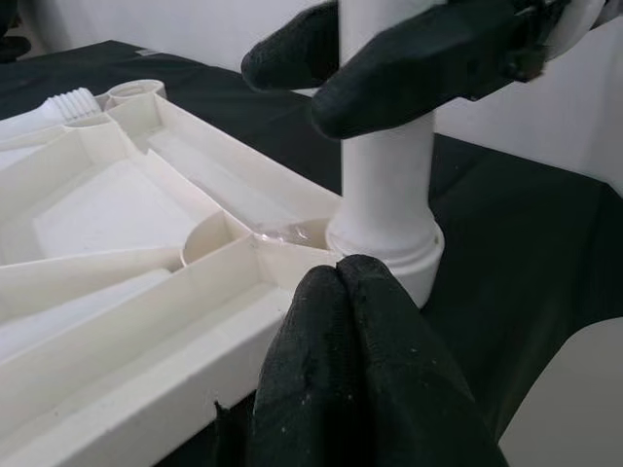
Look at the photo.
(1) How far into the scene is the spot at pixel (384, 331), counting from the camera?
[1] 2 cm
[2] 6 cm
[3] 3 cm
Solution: 2
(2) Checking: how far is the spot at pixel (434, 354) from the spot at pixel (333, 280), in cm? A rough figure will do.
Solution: 3 cm
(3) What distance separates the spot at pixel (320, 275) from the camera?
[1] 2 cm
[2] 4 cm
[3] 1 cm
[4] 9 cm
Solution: 4
